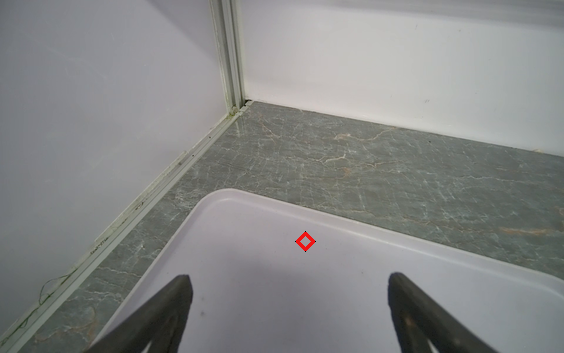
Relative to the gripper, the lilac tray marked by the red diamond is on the right.
